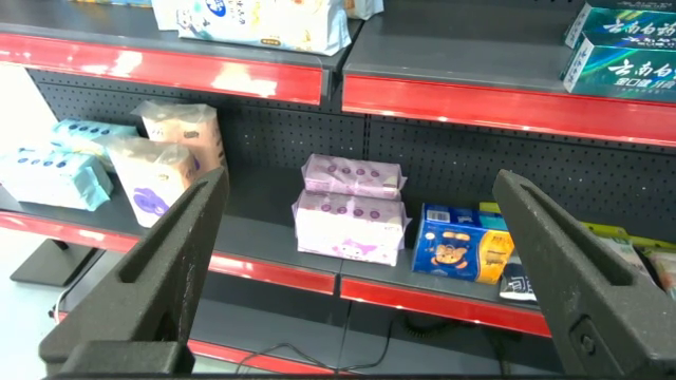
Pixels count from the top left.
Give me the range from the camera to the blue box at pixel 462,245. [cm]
60.6 cm

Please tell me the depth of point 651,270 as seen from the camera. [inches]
26.1 in

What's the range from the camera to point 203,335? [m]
0.881 m

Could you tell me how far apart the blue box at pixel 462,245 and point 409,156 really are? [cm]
26.3 cm

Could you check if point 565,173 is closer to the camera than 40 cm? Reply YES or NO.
NO

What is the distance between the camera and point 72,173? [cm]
69.9 cm

